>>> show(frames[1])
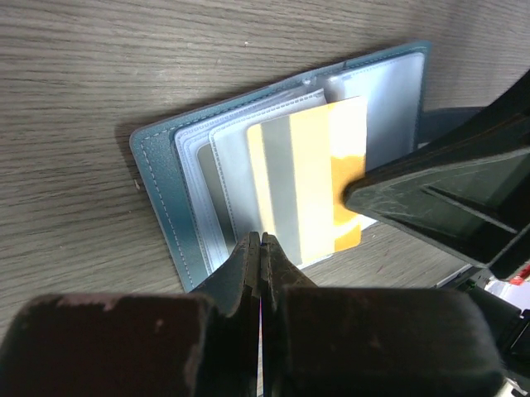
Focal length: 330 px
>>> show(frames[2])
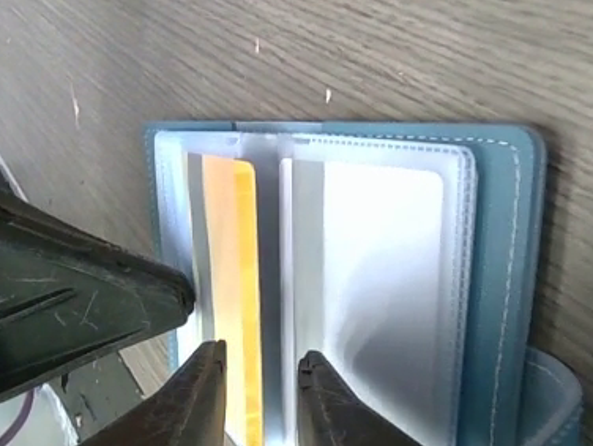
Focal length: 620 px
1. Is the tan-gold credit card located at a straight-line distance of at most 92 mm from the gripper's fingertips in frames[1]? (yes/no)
yes
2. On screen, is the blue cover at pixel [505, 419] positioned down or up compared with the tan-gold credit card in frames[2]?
down
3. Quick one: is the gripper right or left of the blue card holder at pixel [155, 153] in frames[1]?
right
